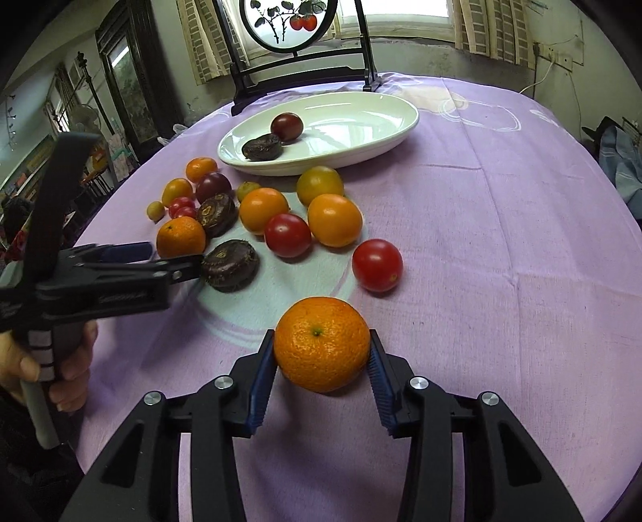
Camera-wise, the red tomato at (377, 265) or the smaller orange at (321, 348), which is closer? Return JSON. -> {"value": "smaller orange"}
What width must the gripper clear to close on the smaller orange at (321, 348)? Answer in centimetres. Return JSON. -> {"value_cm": 4.1}
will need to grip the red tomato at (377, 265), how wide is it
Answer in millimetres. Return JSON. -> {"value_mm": 28}
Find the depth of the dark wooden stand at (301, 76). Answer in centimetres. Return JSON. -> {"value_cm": 45.5}
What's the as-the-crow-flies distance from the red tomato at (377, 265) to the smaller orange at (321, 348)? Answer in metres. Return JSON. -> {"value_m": 0.058}
